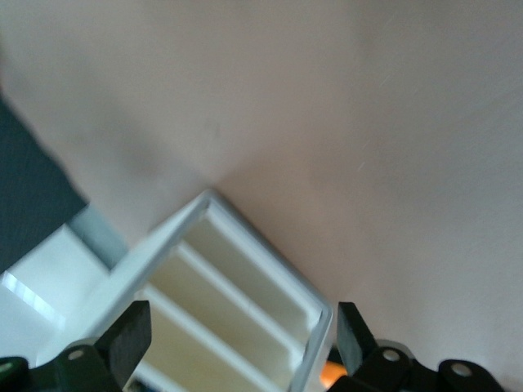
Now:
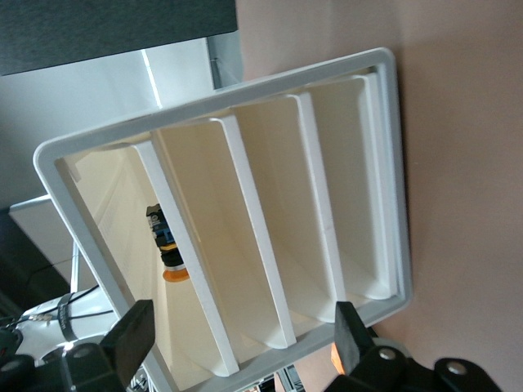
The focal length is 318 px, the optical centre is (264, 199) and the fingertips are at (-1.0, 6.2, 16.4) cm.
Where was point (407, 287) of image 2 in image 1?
[324, 302]
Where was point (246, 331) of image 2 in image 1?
out of view
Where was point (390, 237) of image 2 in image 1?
[289, 281]
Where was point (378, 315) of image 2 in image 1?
[322, 334]
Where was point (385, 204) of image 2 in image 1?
[272, 266]
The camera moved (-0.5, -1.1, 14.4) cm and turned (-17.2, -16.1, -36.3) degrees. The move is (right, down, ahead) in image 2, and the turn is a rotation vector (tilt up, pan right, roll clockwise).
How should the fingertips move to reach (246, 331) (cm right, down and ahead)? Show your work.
Same point in image 1: out of view, so can't triangulate
Depth ≈ 34.4 cm
Right of the camera = (x − centre x) × depth / focal length = (246 − 264) × 34.4 / 318 = -1.9 cm
Down from the camera = (y − centre y) × depth / focal length = (331 − 199) × 34.4 / 318 = 14.3 cm
Offset = (right, down, depth) − fingertips = (-1.9, 14.3, 34.4) − (-1.0, 6.2, 16.4) = (-0.9, 8.1, 18.0) cm
Is that point where the fingertips would close? no
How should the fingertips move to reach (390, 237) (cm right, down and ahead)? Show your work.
Same point in image 1: (289, 281)
Lens distortion: small
Corrected for the turn = (289, 281) rotated by (17.2, 16.1, 36.3) degrees = (349, 218)
Parallax in x = 349 − 390 = -41 px
Pixels from centre = 349 − 264 = 85 px
Depth = (focal length × move right − pixels from centre × move ahead) / parallax = (318 × (-0.5) − 85 × 14.4) / (-41) = (-159 − 1224) / (-41) = -1383 / (-41) = 33.7 cm
Right of the camera = (x − centre x) × depth / focal length = (390 − 264) × 33.7 / 318 = 13.4 cm
Down from the camera = (y − centre y) × depth / focal length = (237 − 199) × 33.7 / 318 = 4.0 cm
Offset = (right, down, depth) − fingertips = (13.4, 4.0, 33.7) − (-1.0, 6.2, 16.4) = (14.4, -2.2, 17.3) cm
Is that point where the fingertips would close? no
